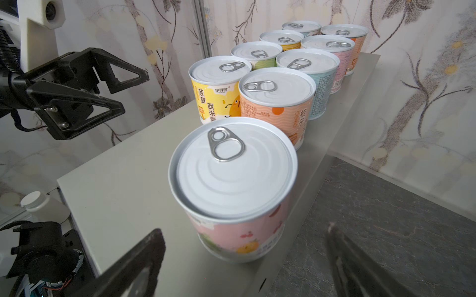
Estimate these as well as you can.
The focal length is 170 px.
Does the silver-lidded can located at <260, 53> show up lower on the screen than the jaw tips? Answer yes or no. No
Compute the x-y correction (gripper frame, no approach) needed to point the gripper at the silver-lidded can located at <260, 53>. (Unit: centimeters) Right 2.6 centimeters, up 8.6 centimeters
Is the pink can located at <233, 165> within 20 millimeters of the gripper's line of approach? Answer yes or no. No
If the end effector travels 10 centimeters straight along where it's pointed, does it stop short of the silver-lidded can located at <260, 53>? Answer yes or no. Yes
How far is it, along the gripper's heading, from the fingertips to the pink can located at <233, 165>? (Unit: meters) 0.022 meters
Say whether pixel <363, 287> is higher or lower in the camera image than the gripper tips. Lower
